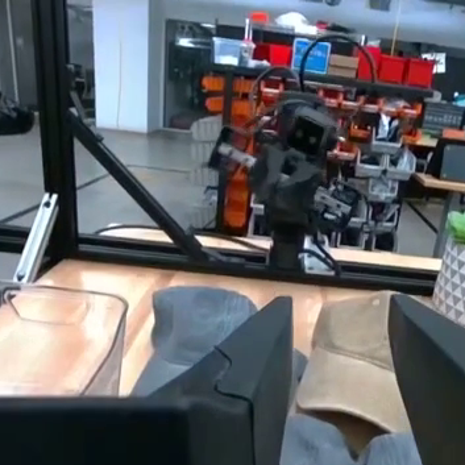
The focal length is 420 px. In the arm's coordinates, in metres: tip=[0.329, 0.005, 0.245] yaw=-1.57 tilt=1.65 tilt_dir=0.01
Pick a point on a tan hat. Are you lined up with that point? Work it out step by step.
Tan hat: at (349, 382)
Where the gripper would land if it went straight down: below the image
Error right in the image ≈ 0.056 m
Error up in the image ≈ 0.244 m
Image right, in the arm's axes = (cos(yaw), sin(yaw)) = (cos(-1.57), sin(-1.57)) = (0.001, -1.000)
Image up, in the arm's axes = (-sin(yaw), cos(yaw)) = (1.000, 0.001)
Move = error right × image right + error up × image up = 0.056 × (0.001, -1.000) + 0.244 × (1.000, 0.001) = (0.244, -0.056) m
New position = tip + move = (0.329, 0.005) + (0.244, -0.056) = (0.573, -0.051) m
Distance to move = √(0.244² + (-0.056)²) = 0.250 m
Lined up (within 0.02 m)? 0.250 ≥ 0.02, so no
